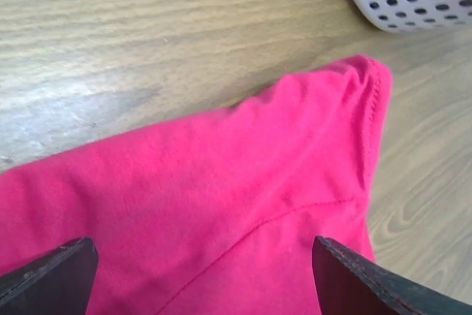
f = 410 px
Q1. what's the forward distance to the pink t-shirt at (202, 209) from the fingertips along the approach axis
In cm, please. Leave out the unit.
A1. 2.7

